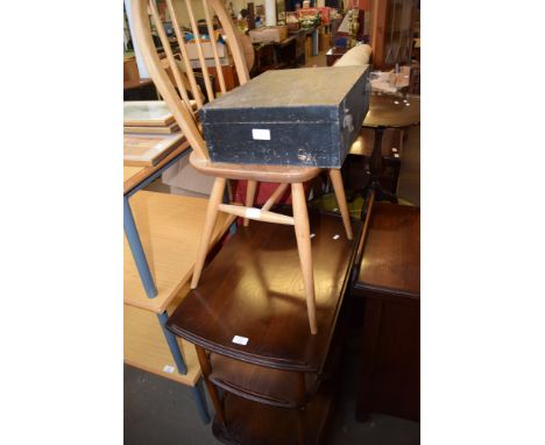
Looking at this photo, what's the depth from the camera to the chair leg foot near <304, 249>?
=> 1.13 m
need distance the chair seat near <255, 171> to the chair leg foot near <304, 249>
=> 0.25 m
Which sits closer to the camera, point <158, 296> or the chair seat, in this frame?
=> the chair seat
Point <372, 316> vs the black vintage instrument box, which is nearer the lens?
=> the black vintage instrument box
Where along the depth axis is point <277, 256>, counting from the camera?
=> 1.43 m
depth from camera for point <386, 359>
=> 1.46 m
